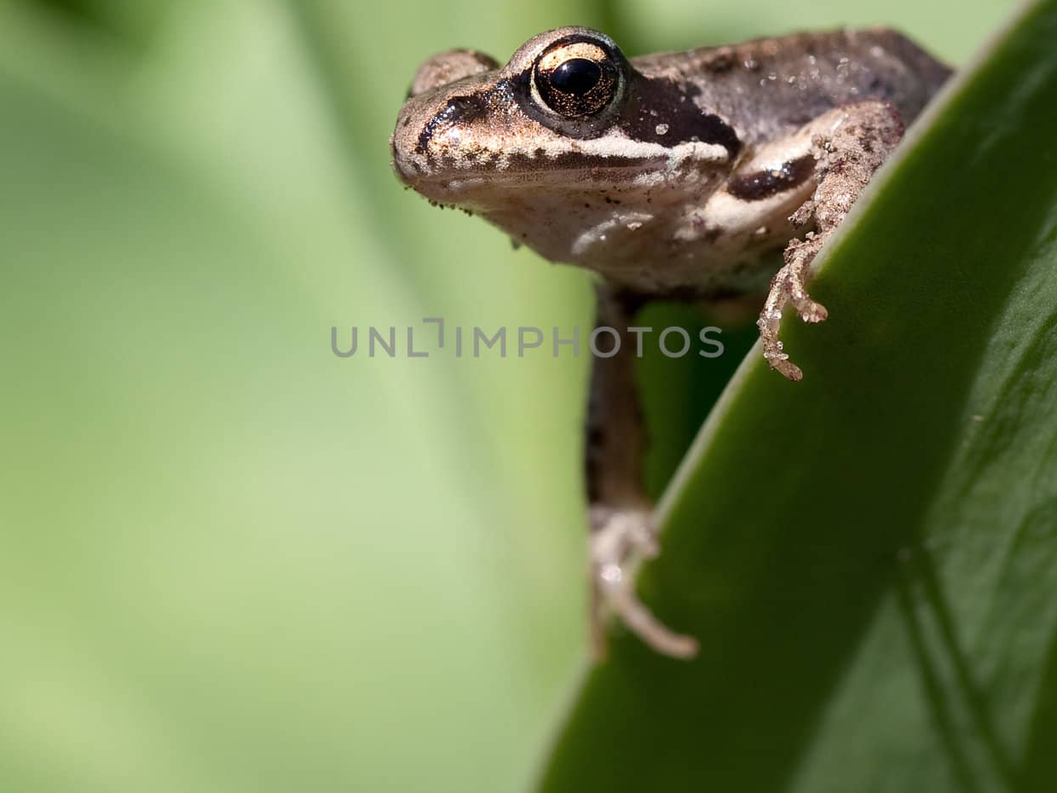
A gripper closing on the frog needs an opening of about 2 cm.
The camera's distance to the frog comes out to 8 cm.
